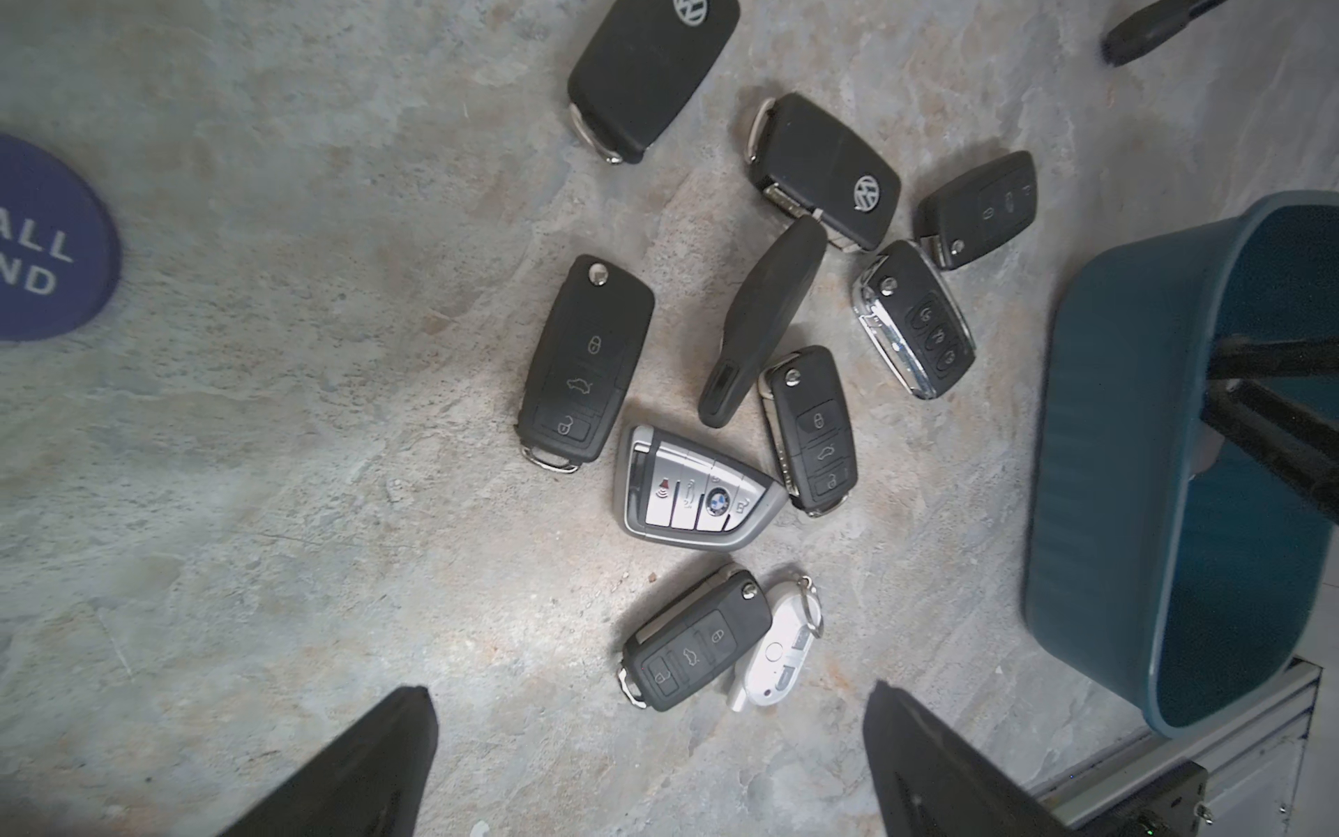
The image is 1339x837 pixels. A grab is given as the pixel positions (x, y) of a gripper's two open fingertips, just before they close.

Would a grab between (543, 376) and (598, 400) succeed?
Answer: No

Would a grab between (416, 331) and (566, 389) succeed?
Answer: No

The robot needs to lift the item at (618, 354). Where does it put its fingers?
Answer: [[501, 336], [645, 398]]

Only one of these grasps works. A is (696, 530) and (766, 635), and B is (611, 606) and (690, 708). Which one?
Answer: B

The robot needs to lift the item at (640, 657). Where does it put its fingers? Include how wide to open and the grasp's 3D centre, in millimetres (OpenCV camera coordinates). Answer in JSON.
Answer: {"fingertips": [[598, 700], [772, 568]], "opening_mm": 90, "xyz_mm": [16, 77, 199]}

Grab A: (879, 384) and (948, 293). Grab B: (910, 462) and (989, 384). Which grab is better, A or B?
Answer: A

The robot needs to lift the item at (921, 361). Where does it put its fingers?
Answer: [[857, 396], [968, 282]]

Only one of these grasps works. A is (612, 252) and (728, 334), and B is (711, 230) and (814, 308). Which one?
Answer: B

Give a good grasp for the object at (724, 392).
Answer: [[695, 293], [782, 352]]

